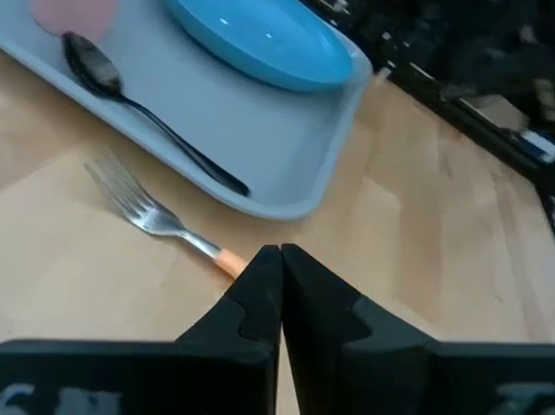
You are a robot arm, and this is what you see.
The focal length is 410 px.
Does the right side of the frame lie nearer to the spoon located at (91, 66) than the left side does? no
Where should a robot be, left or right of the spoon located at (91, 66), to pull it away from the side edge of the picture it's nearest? right
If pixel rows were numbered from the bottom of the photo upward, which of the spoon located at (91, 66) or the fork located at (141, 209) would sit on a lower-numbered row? the fork
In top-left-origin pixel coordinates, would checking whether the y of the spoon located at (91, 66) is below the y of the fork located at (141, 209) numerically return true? yes
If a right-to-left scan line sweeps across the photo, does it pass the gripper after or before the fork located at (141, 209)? before
